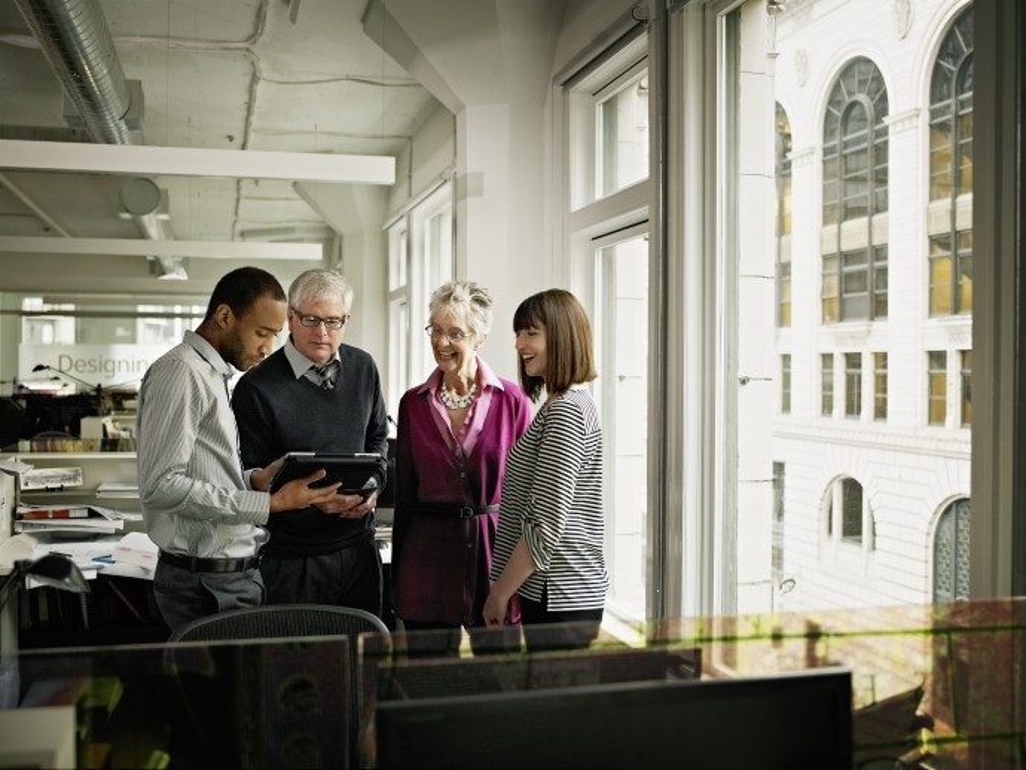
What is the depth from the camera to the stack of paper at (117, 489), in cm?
433.6
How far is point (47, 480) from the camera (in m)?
4.27
